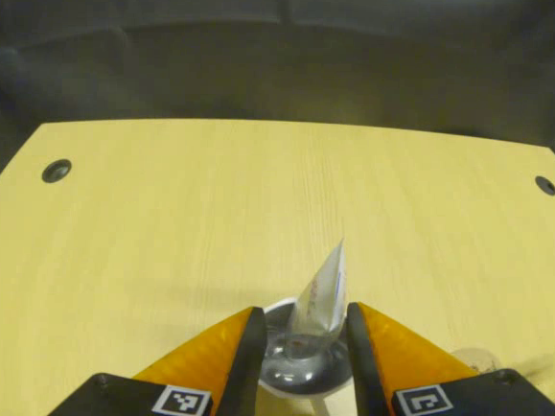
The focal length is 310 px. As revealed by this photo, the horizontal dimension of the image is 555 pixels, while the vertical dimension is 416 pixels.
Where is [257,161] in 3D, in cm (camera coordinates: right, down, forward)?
(-3.0, -7.7, 44.3)

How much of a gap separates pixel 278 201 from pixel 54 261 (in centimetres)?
31.0

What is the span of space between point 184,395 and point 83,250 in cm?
32.1

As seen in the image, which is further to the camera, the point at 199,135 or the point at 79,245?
the point at 199,135

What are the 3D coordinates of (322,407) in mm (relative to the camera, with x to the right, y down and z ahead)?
(35, 215, 225)

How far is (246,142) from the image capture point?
18.57 inches

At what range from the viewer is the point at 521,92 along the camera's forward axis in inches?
15.92

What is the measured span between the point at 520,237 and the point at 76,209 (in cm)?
64.6

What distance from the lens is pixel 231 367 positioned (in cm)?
9.6

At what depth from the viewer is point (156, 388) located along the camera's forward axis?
7.4 cm

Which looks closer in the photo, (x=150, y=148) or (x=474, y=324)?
(x=474, y=324)

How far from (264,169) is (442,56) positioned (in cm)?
36.4

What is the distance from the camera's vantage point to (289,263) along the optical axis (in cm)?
33.3

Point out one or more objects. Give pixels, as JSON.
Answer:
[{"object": "toothpaste", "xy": [322, 293]}, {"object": "cup", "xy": [305, 365]}]

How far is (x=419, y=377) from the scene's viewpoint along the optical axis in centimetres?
8.1

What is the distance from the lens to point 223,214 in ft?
1.223

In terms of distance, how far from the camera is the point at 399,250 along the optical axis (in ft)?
1.141
